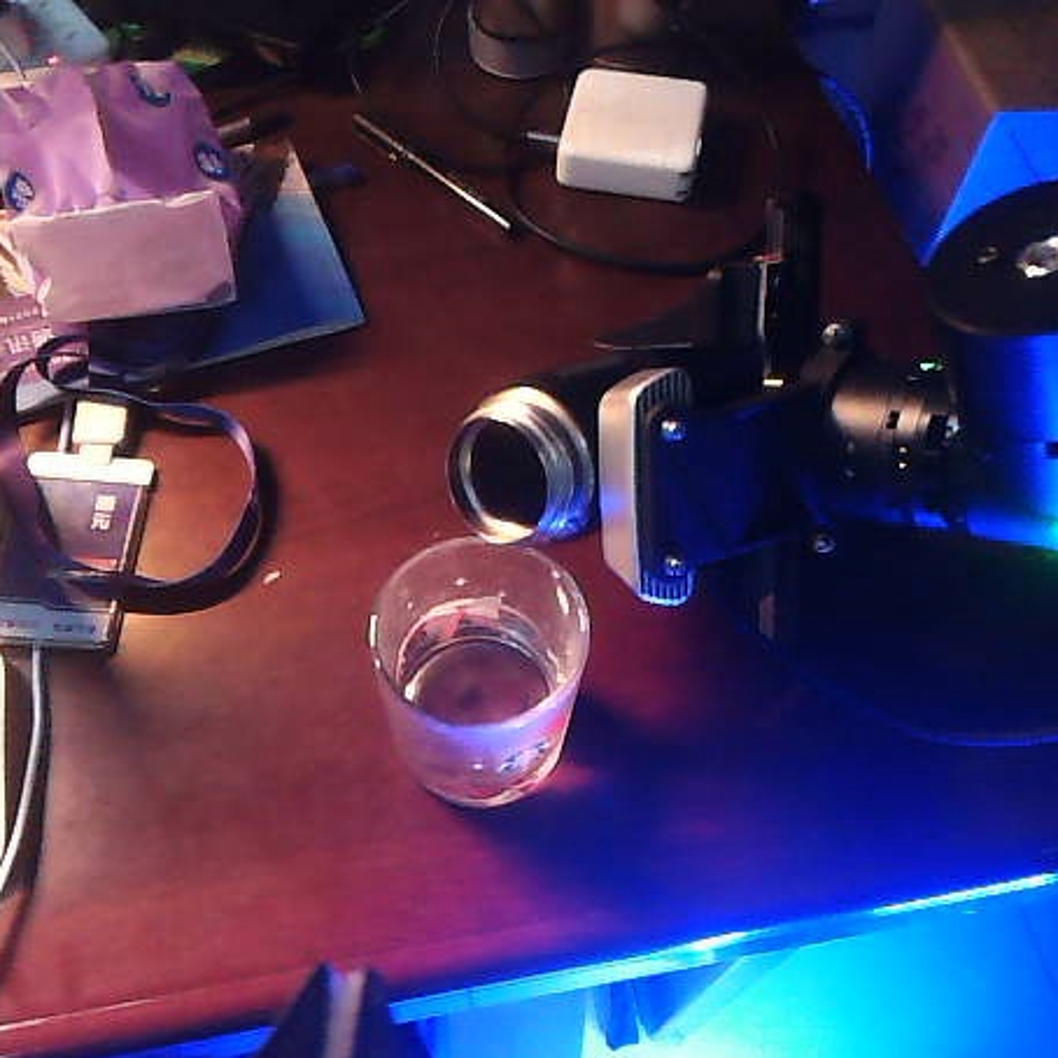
Could you estimate how far the white charger at (x=632, y=129) is from the camera? Use a full sentence.

Relative to the camera, the white charger at (x=632, y=129) sits at a depth of 611 mm.

Could you estimate how far the tissue pack at (x=113, y=175) is from the camera? Use a full sentence.

Relative to the camera, the tissue pack at (x=113, y=175) sits at a depth of 506 mm.

Could you estimate how far the lanyard card at (x=78, y=525) is from the camera? Use a full sentence.

Relative to the camera, the lanyard card at (x=78, y=525) sits at a depth of 509 mm.

Give your best guess for how wide the white charger at (x=632, y=129) is. Use a full sentence.

The white charger at (x=632, y=129) measures 80 mm across.

